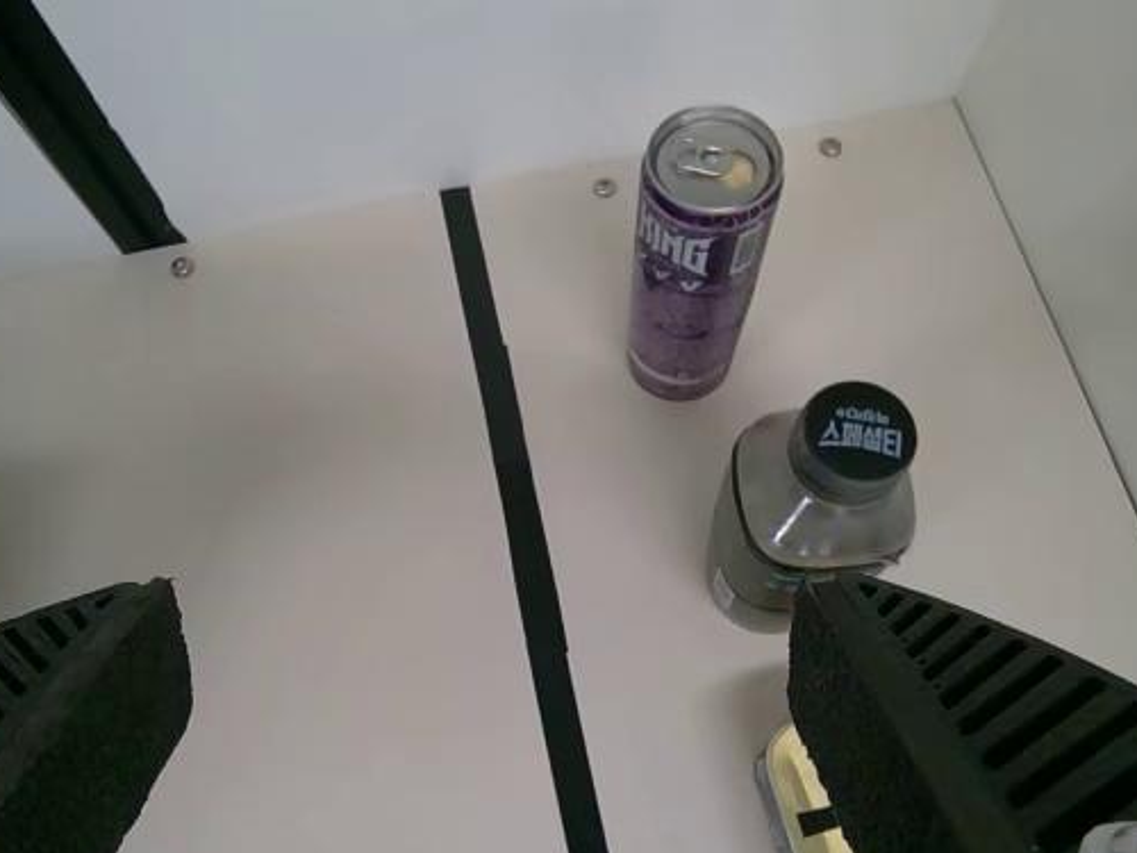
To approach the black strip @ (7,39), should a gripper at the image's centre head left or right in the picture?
Left
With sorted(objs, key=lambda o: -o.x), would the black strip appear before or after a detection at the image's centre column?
After
